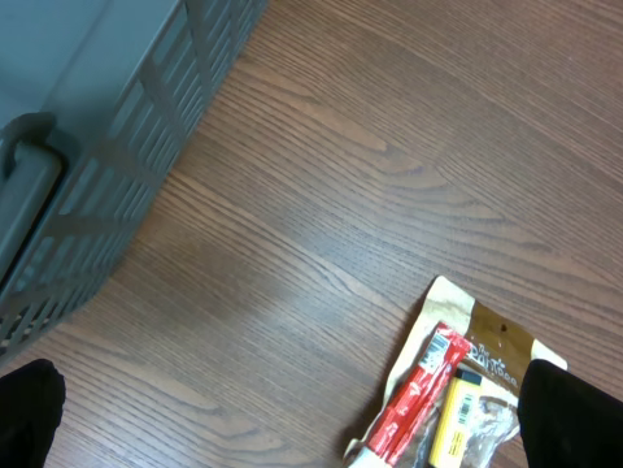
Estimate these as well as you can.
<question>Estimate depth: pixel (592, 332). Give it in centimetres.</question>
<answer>I'd say 42.9 cm.</answer>
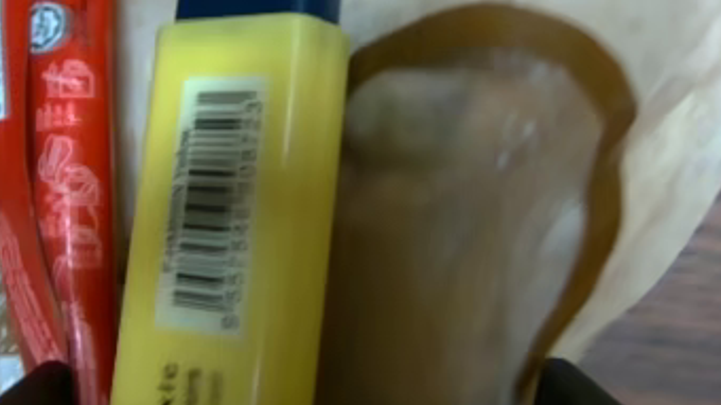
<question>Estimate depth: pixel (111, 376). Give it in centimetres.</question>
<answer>I'd say 9.4 cm.</answer>
